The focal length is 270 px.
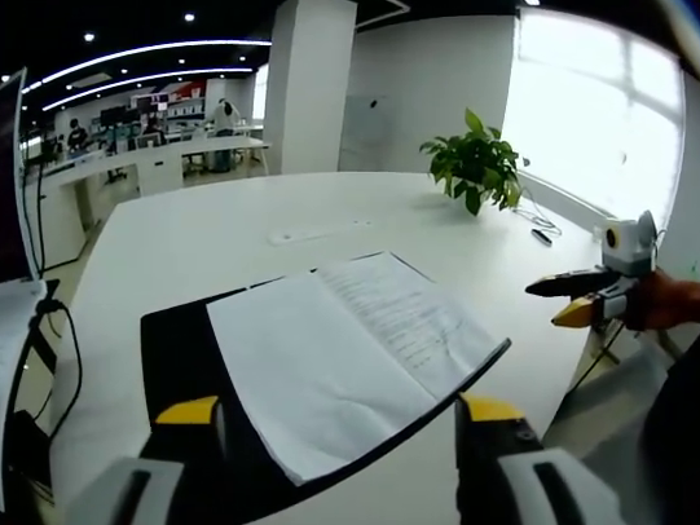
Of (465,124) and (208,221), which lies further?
(465,124)

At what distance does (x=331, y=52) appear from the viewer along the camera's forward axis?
2303 mm

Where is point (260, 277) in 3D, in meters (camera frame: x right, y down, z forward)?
(-0.154, 0.025, 0.452)

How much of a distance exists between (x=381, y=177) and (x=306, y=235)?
0.788 metres

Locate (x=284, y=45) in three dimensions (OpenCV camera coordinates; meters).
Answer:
(-0.673, -2.347, 2.180)

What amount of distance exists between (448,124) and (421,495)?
295.9 cm

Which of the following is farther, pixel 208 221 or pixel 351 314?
pixel 208 221

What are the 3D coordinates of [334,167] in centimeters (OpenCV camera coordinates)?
(-18.2, -116.2, 318.5)

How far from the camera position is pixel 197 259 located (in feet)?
1.575

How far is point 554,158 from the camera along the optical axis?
5.810 feet

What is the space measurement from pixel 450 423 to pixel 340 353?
16.0 cm

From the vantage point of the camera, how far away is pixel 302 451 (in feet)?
0.688

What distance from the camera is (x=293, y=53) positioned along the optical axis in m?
2.120

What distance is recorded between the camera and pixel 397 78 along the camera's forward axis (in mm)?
2703

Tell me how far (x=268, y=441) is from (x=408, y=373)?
17.9 cm

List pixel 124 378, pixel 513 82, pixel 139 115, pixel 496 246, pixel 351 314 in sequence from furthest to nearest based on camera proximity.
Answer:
pixel 139 115 > pixel 513 82 > pixel 496 246 > pixel 351 314 > pixel 124 378

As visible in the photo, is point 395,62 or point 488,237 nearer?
point 488,237

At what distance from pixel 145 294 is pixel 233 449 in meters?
0.319

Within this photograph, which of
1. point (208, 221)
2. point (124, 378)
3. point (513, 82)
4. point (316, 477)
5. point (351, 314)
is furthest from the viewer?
point (513, 82)

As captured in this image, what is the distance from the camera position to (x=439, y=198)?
3.574ft

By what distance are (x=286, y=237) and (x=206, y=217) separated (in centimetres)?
25.7

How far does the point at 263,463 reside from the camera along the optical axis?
19.4 cm

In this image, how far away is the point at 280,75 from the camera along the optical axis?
2.356 meters
